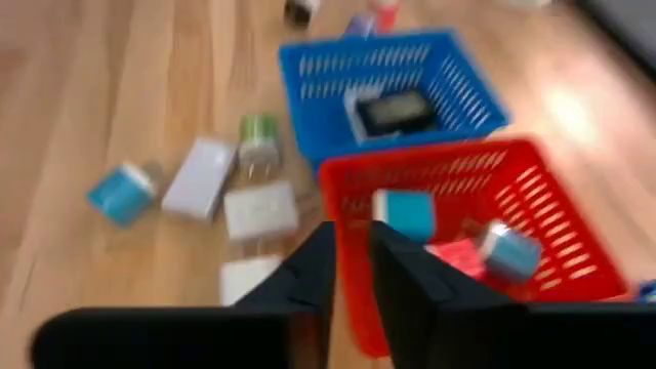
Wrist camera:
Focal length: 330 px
camera to point (x=393, y=273) distance pls
Somewhere near 3.1 inches.

camera to point (x=473, y=72) distance pls
Somewhere near 10.5 inches.

camera to point (x=593, y=146) distance pls
Somewhere near 11.9 inches.

camera to point (x=454, y=191) distance pls
Somewhere near 10.2 inches.

